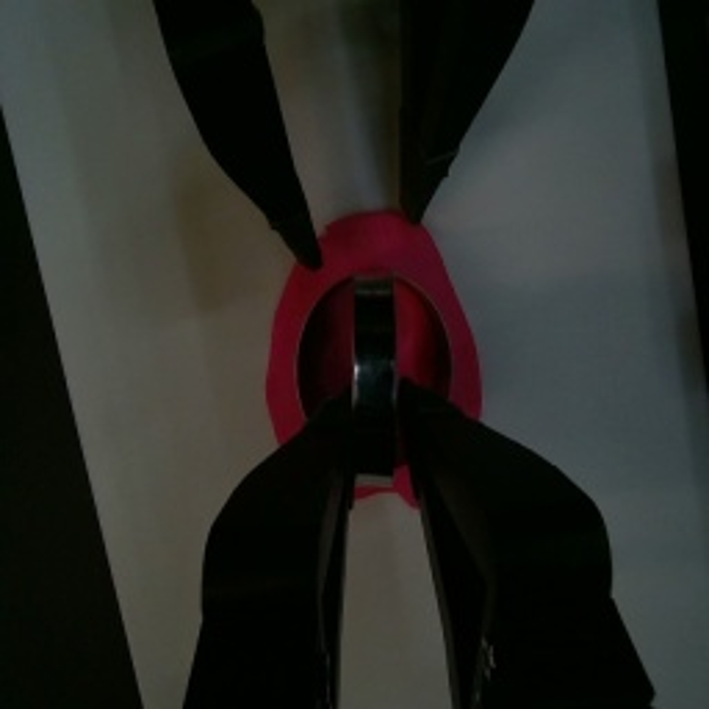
**Guess how far pixel <558, 81> is from the lens. Round it. Spell it out.**
seventeen centimetres

**I need to know: is pixel <192, 206> over 9 centimetres from the camera? True or false?**
true

**How far is pixel <591, 466> from me, looking through this camera? Round it. Spell it out.**
eighteen centimetres

**what is distance of pixel <234, 258> to the camera
Round it. Spell it out.**
eighteen centimetres

